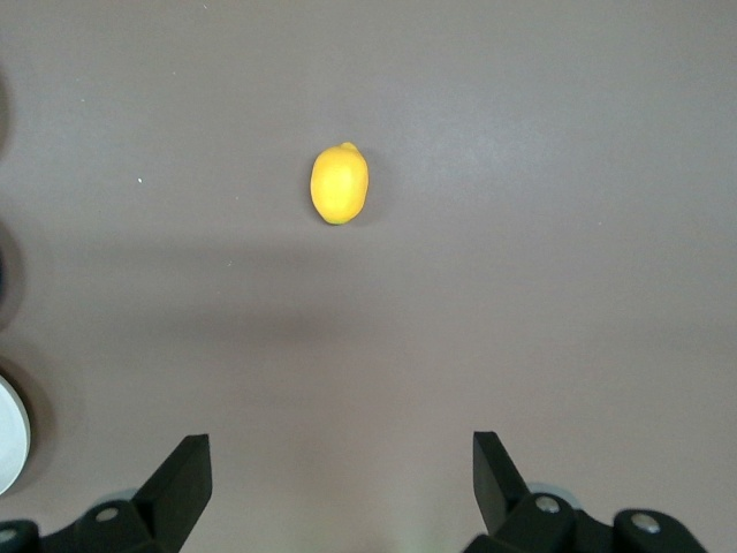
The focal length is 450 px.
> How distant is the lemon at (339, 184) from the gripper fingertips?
Approx. 358 millimetres
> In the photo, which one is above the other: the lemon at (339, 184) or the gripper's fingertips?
The lemon at (339, 184)
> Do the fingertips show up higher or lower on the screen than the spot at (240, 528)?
Higher
